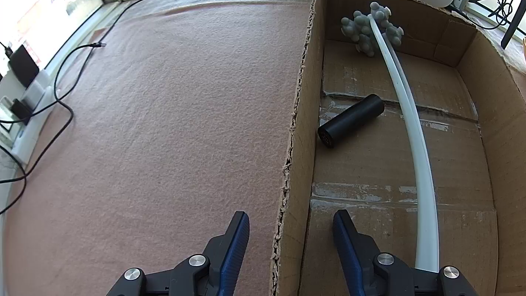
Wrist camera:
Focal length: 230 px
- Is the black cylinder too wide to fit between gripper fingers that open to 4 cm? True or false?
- False
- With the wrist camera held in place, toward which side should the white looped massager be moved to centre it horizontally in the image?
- Left
